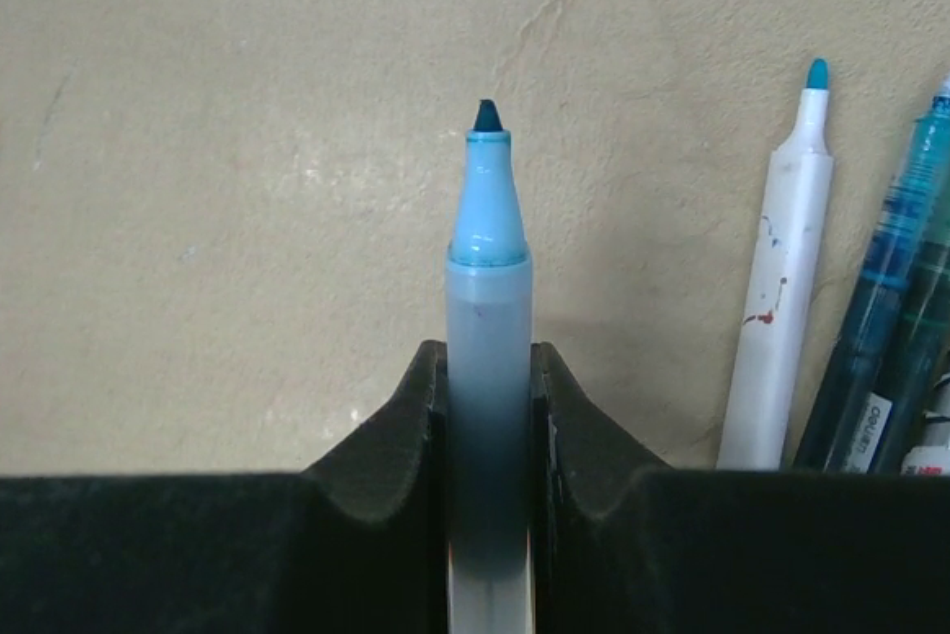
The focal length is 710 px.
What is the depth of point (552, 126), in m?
0.167
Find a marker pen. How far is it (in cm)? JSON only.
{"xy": [802, 164], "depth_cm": 14.6}
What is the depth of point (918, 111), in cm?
14.8
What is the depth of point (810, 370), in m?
0.158
